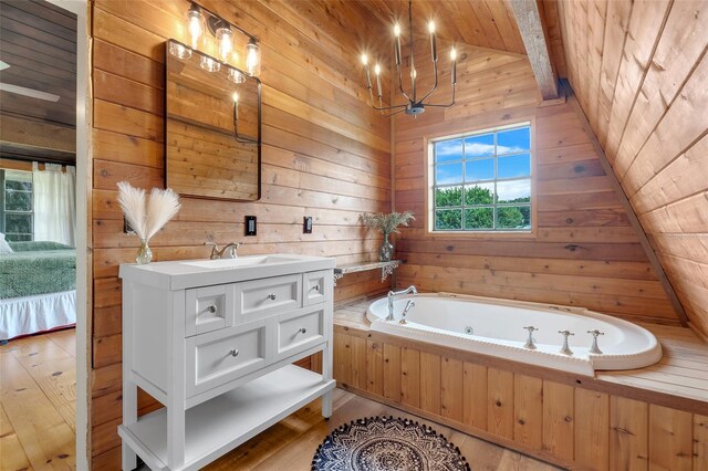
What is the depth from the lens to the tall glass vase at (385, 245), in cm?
307.0
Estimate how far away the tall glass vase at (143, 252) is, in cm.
146.6
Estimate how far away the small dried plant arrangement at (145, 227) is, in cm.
146.5
